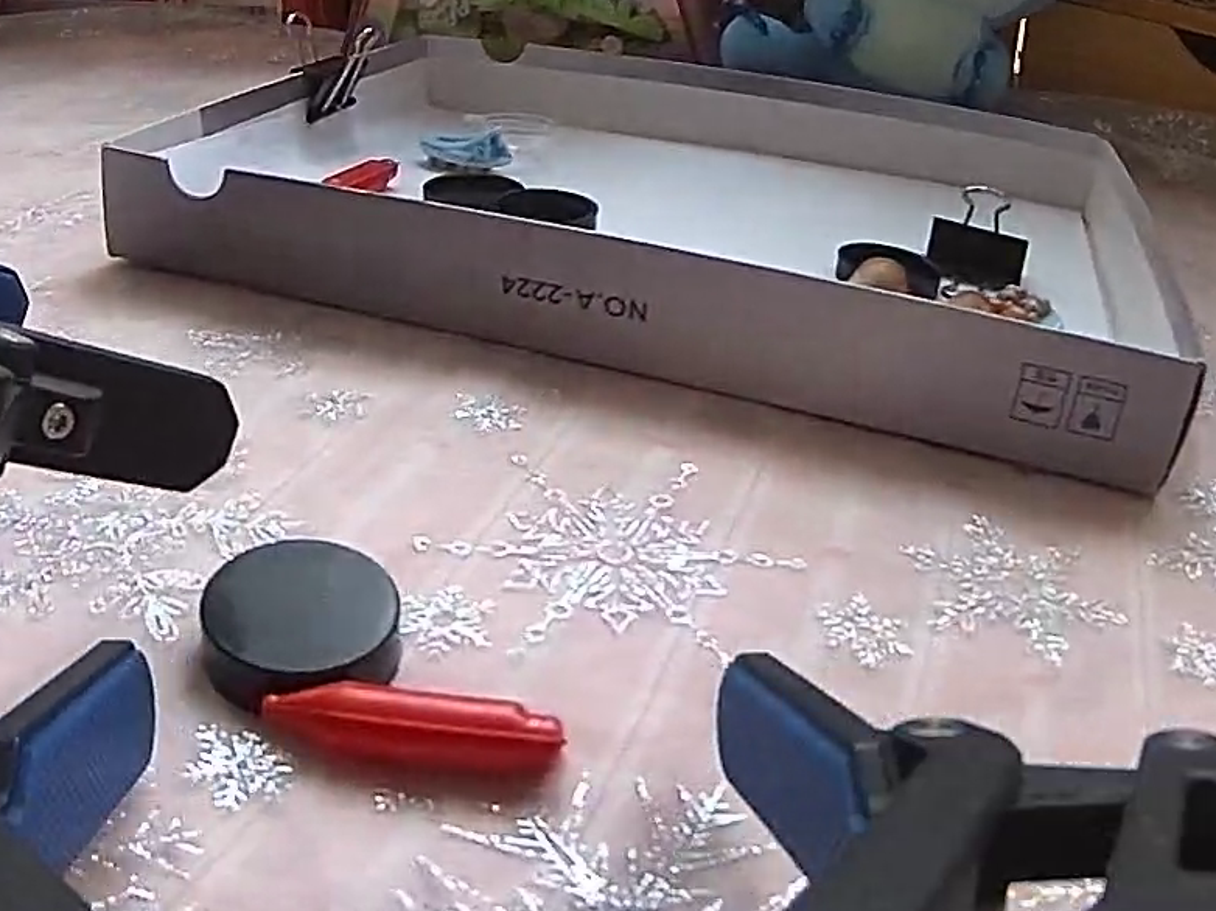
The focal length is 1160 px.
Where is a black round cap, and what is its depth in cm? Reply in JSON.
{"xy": [299, 611], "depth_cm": 18.4}
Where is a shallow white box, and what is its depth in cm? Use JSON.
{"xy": [731, 190], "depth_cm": 41.5}
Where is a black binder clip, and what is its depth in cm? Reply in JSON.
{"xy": [972, 252], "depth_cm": 34.2}
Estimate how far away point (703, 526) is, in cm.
22.6
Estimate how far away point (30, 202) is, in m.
0.384
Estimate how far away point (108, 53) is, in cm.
61.2
